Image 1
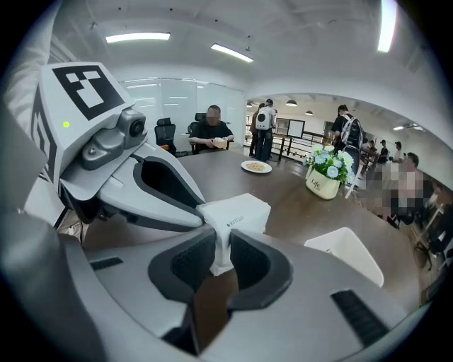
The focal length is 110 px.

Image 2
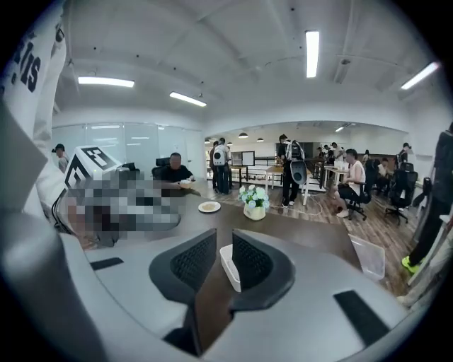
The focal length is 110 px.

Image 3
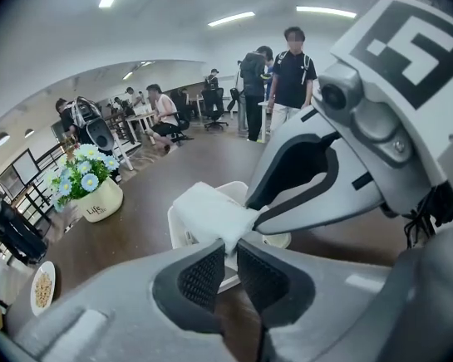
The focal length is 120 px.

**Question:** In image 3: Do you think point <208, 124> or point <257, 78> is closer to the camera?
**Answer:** Point <257, 78>

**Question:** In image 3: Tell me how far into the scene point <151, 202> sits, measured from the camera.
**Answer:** 0.29 metres

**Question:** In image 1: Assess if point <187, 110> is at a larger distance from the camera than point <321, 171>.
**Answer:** Yes

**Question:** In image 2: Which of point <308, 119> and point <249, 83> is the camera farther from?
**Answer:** Point <249, 83>

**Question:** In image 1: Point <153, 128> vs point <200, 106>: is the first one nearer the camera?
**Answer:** Yes

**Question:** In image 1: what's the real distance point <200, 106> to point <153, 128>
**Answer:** 1.59 metres

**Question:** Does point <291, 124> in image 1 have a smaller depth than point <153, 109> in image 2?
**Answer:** Yes

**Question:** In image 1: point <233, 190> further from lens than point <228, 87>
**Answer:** No

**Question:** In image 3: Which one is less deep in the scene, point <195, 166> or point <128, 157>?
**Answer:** Point <195, 166>

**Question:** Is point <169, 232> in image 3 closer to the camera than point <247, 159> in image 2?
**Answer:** Yes

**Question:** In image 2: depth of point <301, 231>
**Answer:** 0.41 metres

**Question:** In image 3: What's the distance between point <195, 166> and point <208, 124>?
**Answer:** 3.51 metres

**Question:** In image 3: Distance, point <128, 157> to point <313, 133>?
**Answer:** 3.36 metres

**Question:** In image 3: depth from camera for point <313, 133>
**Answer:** 0.08 metres

